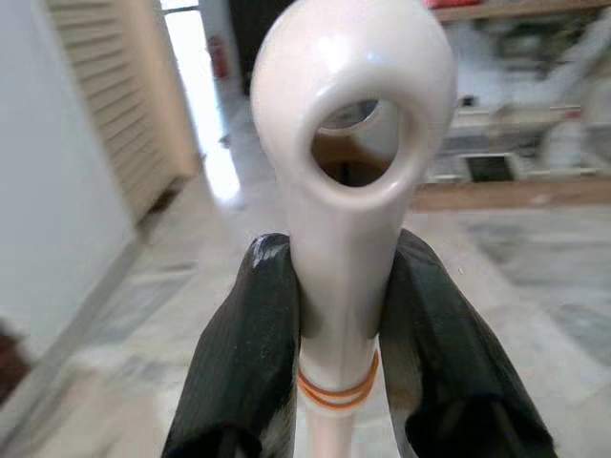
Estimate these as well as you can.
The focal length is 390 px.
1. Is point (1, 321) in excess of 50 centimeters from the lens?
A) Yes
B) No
A
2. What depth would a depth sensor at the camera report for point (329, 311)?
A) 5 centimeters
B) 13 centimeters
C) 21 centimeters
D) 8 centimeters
D
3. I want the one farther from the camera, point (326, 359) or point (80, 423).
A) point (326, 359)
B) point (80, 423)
B
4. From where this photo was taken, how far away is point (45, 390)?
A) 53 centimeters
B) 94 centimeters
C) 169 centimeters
B
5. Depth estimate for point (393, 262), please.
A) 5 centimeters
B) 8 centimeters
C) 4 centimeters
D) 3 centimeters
B
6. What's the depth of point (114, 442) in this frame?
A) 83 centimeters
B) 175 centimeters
A
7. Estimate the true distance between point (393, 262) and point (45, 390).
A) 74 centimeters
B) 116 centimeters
B
